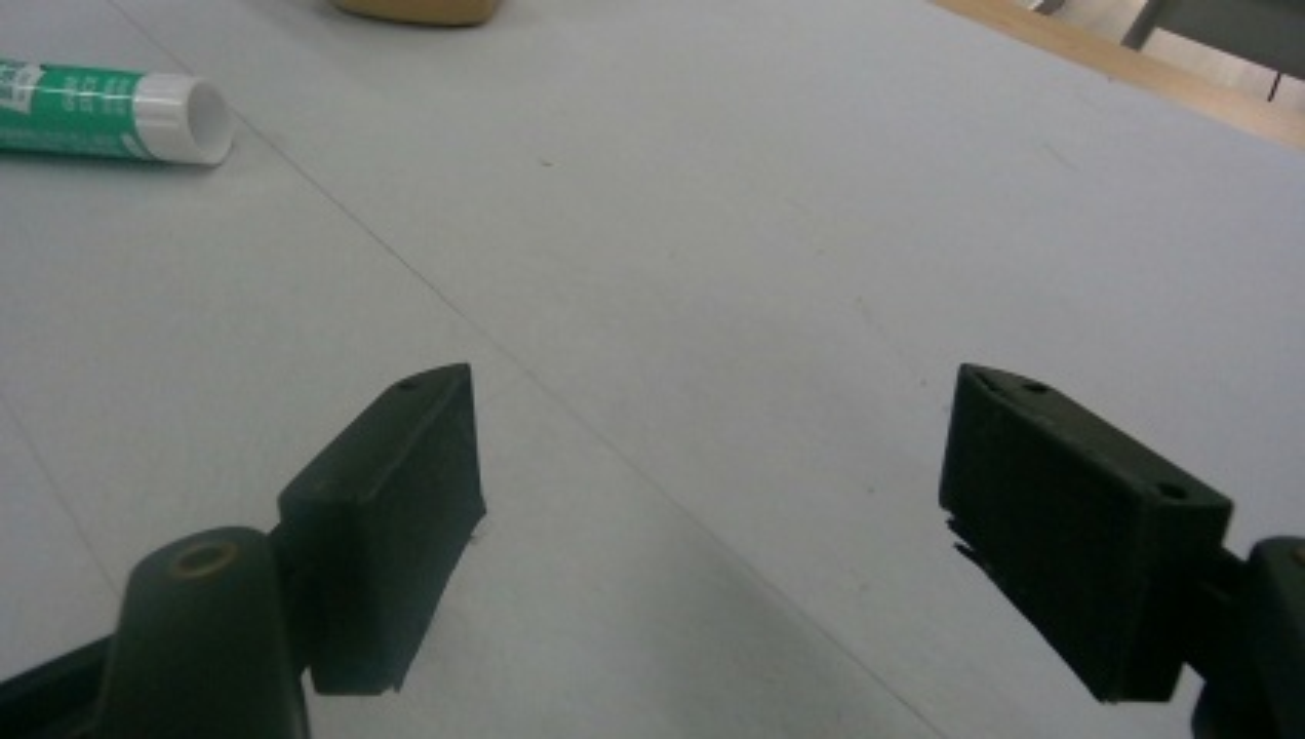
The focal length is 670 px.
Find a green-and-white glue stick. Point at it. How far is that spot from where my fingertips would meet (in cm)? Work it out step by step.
Where the fingertips would meet: pixel (703, 420), depth ≈ 11.2 cm
Green-and-white glue stick: pixel (152, 115), depth ≈ 18.9 cm
Ahead = object depth − fingertip depth = 18.9 − 11.2 = 7.7 cm
Right of the fingertips ≈ -15.1 cm
Down from the fingertips ≈ -8.1 cm
Distance = √(ahead² + right² + down²) = √(7.7² + (-15.1)² + (-8.1)²) = 18.8 cm
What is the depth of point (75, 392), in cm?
15.4
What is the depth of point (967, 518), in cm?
9.4
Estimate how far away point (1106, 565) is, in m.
0.070
